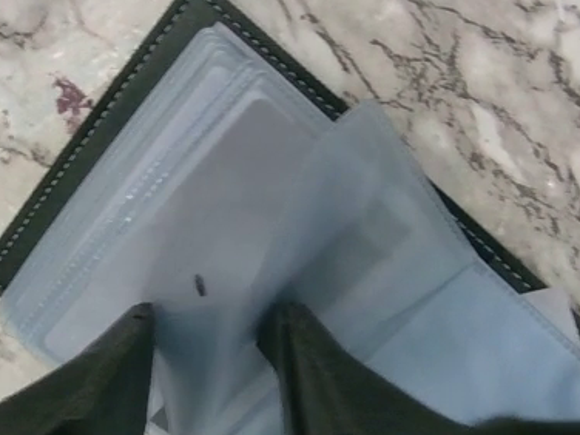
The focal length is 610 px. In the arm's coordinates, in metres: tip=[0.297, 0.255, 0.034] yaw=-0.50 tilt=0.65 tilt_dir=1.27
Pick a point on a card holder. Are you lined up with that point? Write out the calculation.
Card holder: pixel (136, 188)
Where the gripper would land if it went straight down: (223, 318)
Gap right in the picture ≈ -0.020 m
Gap up in the picture ≈ 0.032 m
Picture right, in the arm's axes = (cos(yaw), sin(yaw)) = (cos(-0.50), sin(-0.50)) = (0.878, -0.479)
Picture up, in the arm's axes = (-sin(yaw), cos(yaw)) = (0.479, 0.878)
Move = gap right × picture right + gap up × picture up = -0.020 × (0.878, -0.479) + 0.032 × (0.479, 0.878) = (-0.002, 0.038) m
New position = tip + move = (0.297, 0.255) + (-0.002, 0.038) = (0.295, 0.293) m
Distance to move = √((-0.002)² + 0.038²) = 0.038 m
Lined up (within 0.02 m)? 0.038 ≥ 0.02, so no
